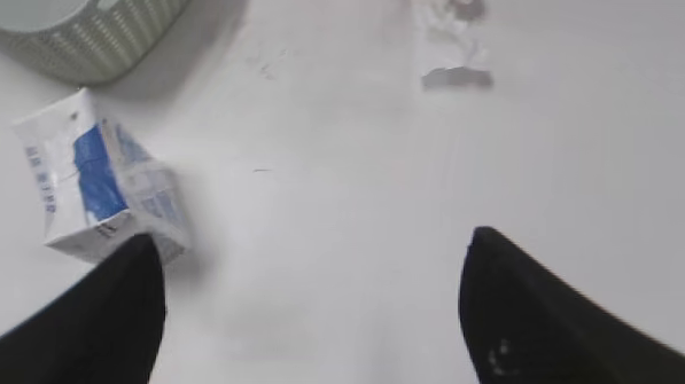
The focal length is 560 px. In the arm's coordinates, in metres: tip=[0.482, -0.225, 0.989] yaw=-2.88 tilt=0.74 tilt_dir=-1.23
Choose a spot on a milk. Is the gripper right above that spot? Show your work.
Milk: at (98, 187)
Going straight down, the gripper lands at: (335, 316)
Gap right in the picture ≈ -0.095 m
Gap up in the picture ≈ 0.049 m
Picture right, in the arm's axes = (cos(yaw), sin(yaw)) = (cos(-2.88), sin(-2.88)) = (-0.966, -0.259)
Picture up, in the arm's axes = (-sin(yaw), cos(yaw)) = (0.259, -0.966)
Move = gap right · picture right + gap up · picture up = -0.095 · (-0.966, -0.259) + 0.049 · (0.259, -0.966) = (0.104, -0.023) m
New position = tip + move = (0.482, -0.225) + (0.104, -0.023) = (0.586, -0.248) m
Length of the move = √(0.104² + (-0.023)²) = 0.107 m
Lined up (within 0.02 m)? 0.107 ≥ 0.02, so no
